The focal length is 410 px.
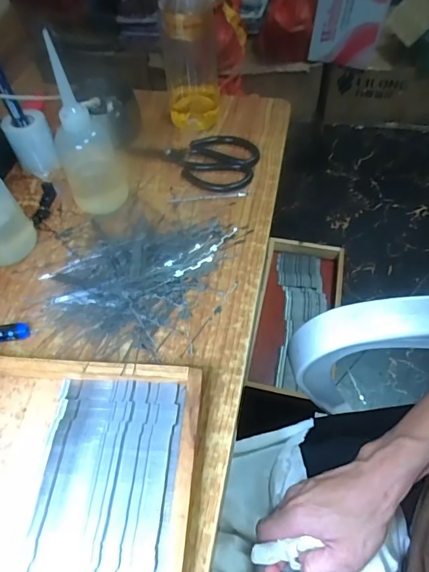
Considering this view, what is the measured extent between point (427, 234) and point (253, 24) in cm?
117.4

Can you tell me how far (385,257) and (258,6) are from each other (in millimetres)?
1389

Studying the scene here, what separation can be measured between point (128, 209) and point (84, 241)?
0.228 ft

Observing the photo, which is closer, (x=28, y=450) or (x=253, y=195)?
(x=28, y=450)

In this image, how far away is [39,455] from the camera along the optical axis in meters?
0.326

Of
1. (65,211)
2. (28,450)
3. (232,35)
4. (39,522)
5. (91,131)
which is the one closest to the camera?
(39,522)

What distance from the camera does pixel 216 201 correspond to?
19.66 inches

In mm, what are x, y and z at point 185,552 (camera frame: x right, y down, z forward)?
(-20, 185, 284)

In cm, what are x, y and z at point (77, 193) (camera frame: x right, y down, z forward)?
(-16.2, -10.9, 48.7)

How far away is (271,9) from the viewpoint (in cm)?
167.9

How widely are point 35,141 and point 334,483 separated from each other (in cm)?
52.4

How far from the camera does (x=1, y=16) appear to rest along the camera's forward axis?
585mm

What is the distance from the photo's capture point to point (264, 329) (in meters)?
1.075

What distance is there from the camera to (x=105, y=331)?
1.296ft

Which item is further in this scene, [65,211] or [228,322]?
[65,211]

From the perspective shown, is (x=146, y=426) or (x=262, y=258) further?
(x=262, y=258)

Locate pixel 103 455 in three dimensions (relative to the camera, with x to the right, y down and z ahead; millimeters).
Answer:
(-87, 133, 321)

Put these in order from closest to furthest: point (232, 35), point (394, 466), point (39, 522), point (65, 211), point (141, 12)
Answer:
point (39, 522)
point (394, 466)
point (65, 211)
point (232, 35)
point (141, 12)

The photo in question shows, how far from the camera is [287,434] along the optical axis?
541 millimetres

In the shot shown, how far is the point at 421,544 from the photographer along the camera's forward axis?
1.247ft

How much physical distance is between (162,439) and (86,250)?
0.753 feet

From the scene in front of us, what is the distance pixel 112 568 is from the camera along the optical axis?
10.82 inches

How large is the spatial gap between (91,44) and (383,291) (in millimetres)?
1764
